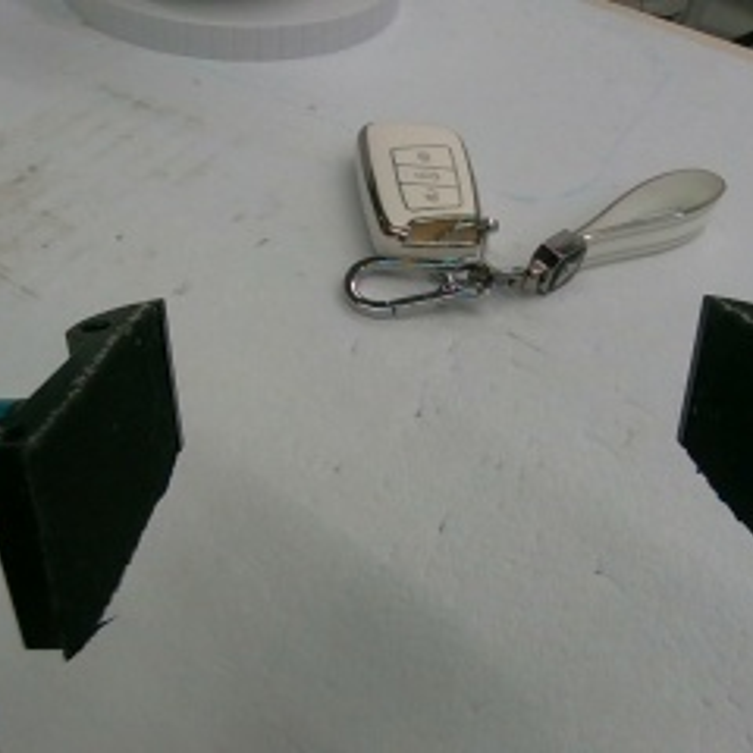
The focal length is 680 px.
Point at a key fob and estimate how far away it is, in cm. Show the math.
Location: (428, 224)
Opposite edges: (362, 191), (475, 191)
Size in pixels = 475 − 362 = 113 px
Actual size ≈ 3.8 cm
Distance from the camera = focal length × actual size / size in pixels = 680 × 3.8 / 113 = 22.9 cm
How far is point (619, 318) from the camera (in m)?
0.214
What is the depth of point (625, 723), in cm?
13.7
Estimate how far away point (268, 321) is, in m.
0.198
